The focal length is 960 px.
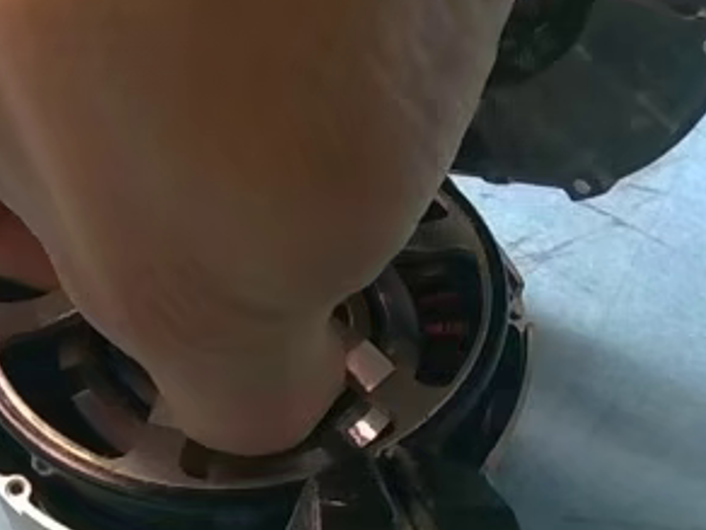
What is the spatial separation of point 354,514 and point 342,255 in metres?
0.021

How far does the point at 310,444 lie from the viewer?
110mm

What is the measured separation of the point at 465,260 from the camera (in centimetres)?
12.8

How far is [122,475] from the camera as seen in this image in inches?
4.40

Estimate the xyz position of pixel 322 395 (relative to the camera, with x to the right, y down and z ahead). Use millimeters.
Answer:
(-3, 15, 106)

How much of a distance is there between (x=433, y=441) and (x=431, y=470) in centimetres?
3.1

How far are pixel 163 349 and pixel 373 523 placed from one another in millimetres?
23

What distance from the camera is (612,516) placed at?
175mm

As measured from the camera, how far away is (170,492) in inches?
4.31

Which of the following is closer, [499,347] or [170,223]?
[170,223]

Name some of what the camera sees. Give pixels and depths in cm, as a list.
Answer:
- lid [644,6]: 10.5 cm
- spoked rotor [143,427]: 11.8 cm

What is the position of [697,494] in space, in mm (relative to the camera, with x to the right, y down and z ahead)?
(64, 43, 179)

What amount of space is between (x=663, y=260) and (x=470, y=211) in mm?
106

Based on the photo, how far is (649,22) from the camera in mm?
108

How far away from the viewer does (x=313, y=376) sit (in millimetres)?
99

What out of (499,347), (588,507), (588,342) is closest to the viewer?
(499,347)

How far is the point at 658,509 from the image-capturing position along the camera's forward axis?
0.579 feet

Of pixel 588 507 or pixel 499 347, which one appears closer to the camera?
pixel 499 347
